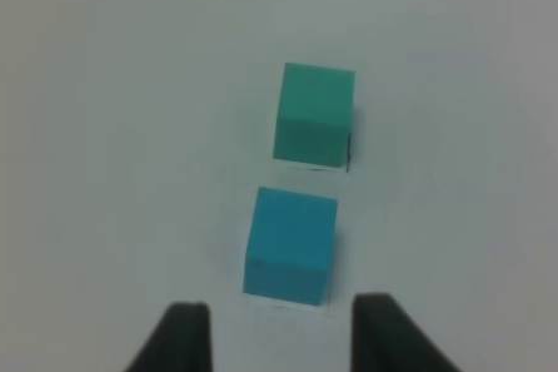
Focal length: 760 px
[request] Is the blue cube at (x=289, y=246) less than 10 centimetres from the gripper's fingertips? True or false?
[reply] False.
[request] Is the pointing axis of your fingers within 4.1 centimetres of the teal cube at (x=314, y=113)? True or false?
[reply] False.
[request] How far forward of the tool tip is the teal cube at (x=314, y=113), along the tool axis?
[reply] 28.8 centimetres from the fingertips.
